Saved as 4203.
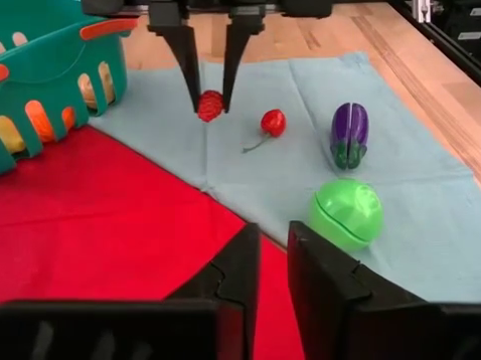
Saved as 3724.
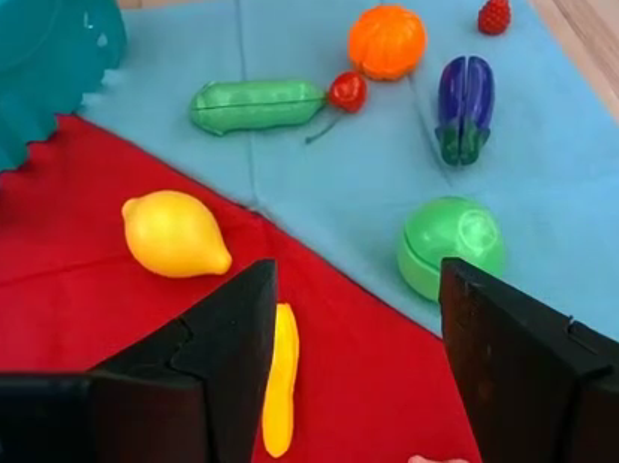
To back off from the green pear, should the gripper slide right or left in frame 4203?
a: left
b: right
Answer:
a
